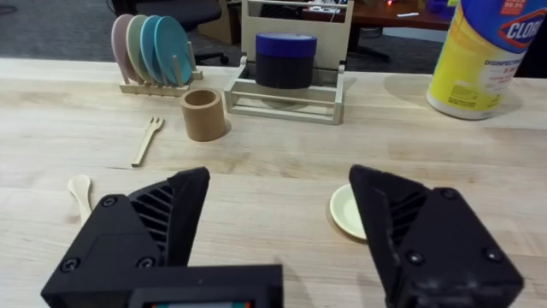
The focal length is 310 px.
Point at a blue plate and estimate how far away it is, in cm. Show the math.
Location: (150, 22)
Opposite edges: (149, 16), (152, 76)
Apparent size = sqrt((152 - 149)^2 + (76 - 16)^2) = 60 px
Physical size: about 9.4 cm
Distance = focal length * physical size / apparent size = 310 * 9.4 / 60 = 48.6 cm
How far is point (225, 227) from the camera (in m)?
0.34
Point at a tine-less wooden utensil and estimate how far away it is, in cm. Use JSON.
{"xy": [156, 121], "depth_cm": 49.3}
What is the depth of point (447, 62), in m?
0.48
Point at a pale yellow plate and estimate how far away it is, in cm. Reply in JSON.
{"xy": [344, 212], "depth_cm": 35.2}
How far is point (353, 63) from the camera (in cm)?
256.8
